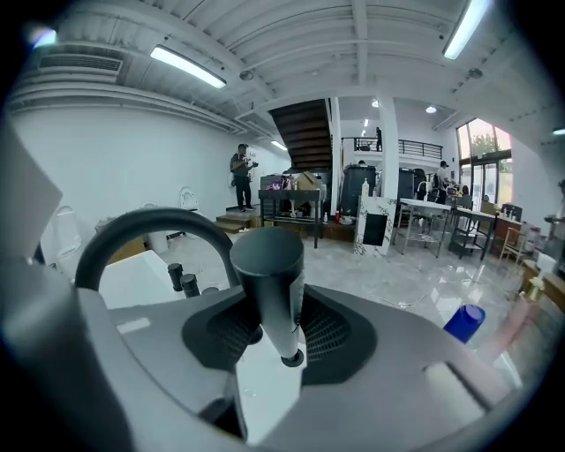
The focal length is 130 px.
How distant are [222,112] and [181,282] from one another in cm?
388.7

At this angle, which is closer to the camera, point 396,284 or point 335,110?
point 396,284

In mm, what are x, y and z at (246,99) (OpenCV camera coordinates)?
(-757, -2654, 2243)

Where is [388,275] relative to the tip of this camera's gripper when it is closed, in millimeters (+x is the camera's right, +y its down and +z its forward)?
(1212, 558, 1099)

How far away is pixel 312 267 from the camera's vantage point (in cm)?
148.8

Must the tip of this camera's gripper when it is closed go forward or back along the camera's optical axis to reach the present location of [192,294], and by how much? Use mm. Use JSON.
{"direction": "forward", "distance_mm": 194}

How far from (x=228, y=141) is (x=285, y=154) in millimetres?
3942

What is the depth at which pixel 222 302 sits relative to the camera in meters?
0.062

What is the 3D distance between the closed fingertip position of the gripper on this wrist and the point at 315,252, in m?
1.866

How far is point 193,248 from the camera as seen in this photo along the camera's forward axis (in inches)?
76.50

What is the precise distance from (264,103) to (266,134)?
160.8cm

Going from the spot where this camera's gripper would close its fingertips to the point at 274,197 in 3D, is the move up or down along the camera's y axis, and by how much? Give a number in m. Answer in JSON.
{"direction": "up", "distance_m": 0.444}

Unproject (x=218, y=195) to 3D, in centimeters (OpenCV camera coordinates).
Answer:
(-167.1, -69.2, 330.6)

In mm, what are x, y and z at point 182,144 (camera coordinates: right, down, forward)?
(-2084, -1624, 2187)

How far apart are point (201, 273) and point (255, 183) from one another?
3873 mm

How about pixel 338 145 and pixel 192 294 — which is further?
pixel 338 145

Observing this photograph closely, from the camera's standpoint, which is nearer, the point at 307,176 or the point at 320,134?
the point at 307,176

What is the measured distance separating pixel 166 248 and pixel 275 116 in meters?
3.618

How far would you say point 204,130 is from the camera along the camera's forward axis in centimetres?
256.8

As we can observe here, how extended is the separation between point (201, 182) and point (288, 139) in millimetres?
2520

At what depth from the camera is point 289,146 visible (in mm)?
3602

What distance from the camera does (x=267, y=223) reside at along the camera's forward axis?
2.795 meters

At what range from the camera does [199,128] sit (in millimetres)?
2439

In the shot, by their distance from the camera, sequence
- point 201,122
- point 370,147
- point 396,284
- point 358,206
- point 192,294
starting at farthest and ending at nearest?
point 370,147
point 201,122
point 358,206
point 396,284
point 192,294

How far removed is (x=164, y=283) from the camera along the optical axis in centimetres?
37.0

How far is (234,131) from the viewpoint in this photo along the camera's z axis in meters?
3.201

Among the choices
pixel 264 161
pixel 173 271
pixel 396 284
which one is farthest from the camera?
pixel 264 161
